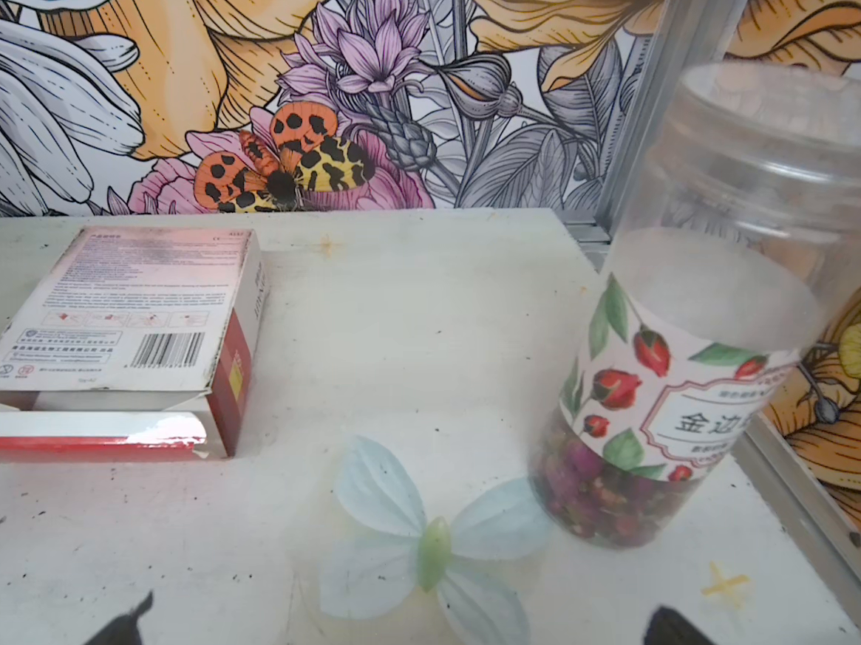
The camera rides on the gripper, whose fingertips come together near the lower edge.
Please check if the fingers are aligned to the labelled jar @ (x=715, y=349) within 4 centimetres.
no
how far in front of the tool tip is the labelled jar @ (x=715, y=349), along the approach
Approximately 2.8 inches.
